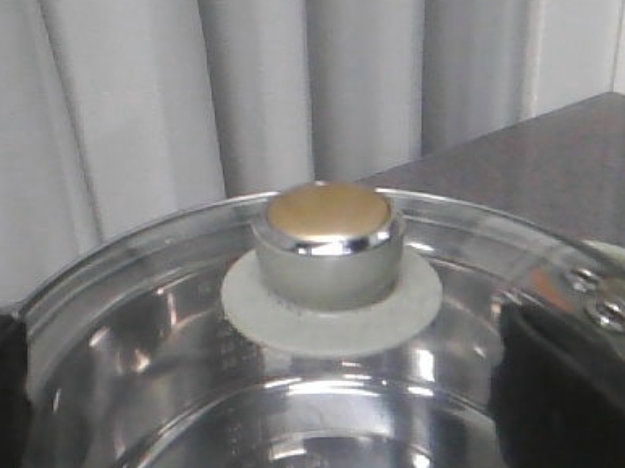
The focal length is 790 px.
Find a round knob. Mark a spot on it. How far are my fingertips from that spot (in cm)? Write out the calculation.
Where the fingertips would meet: pixel (253, 402), depth ~ 11.6 cm
Round knob: pixel (328, 239), depth ~ 22.0 cm
Forward = object depth - fingertip depth = 22.0 - 11.6 = 10.4 cm
Right of the fingertips ~ 2.0 cm
Down from the fingertips ~ -1.5 cm
Total distance = sqrt(forward**2 + right**2 + down**2) = sqrt(10.4**2 + 2.0**2 + (-1.5)**2) = 10.7 cm
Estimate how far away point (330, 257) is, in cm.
21.9
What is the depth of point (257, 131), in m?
0.679
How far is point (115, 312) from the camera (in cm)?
33.0
